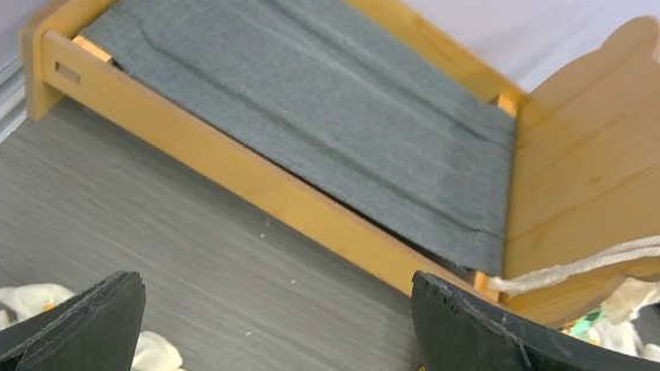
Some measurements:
* **the headboard board at [586, 170] depth estimate:** 44.8 cm
* **left or right the headboard board at [586, 170]:** right
